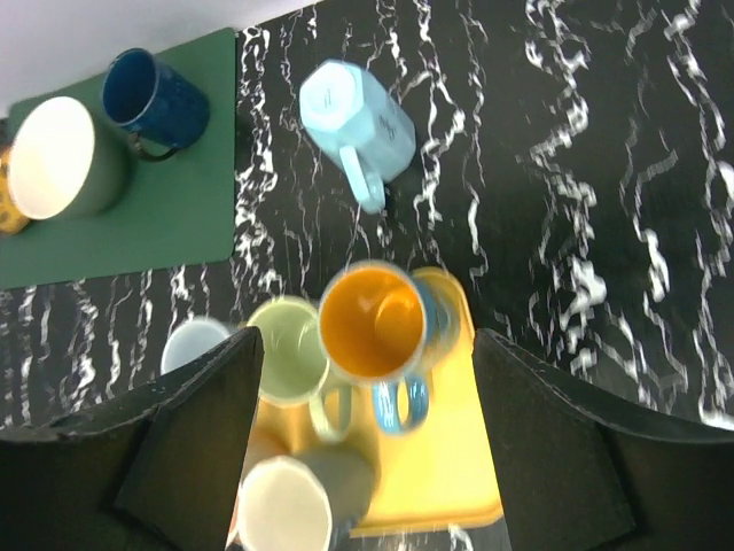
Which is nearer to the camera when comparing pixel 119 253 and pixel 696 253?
pixel 696 253

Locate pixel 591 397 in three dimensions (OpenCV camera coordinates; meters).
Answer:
(0.043, 0.023, 0.087)

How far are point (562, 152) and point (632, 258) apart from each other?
0.360 ft

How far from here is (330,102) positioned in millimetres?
361

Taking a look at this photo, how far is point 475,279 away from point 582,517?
34.4 cm

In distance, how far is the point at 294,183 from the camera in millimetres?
496

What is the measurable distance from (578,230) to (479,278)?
0.303 feet

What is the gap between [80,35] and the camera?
56.6 cm

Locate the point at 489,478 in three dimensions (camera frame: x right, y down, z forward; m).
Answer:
(0.100, 0.168, 0.380)

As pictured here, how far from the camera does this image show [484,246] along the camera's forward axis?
410mm

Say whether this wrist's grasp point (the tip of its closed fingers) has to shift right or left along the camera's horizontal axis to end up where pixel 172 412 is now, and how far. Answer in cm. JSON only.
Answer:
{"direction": "left", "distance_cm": 3.5}

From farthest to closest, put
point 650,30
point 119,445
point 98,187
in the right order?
point 98,187 → point 650,30 → point 119,445

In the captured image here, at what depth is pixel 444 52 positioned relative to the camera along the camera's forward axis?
448 mm

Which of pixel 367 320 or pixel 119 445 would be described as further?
pixel 367 320

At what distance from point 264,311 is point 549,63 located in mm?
341

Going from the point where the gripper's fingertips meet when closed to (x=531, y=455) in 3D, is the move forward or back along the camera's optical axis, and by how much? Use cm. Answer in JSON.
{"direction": "back", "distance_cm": 5.5}

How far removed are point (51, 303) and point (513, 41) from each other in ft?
2.208

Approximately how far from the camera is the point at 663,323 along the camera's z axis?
35.0 centimetres

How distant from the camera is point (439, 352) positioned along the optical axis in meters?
0.353

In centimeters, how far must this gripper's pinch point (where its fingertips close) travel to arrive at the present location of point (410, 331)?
27.2

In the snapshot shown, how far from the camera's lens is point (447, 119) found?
438 millimetres

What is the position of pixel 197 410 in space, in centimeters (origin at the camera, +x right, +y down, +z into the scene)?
(-3.7, 2.7, 9.5)

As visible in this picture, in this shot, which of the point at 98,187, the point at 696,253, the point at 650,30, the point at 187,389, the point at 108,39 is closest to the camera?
the point at 187,389

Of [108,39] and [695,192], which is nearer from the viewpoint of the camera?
[695,192]

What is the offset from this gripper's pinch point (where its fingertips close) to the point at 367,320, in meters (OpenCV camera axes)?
(-0.002, 0.017, 0.259)

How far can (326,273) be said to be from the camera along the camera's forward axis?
0.468 metres

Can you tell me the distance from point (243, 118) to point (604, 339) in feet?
1.485
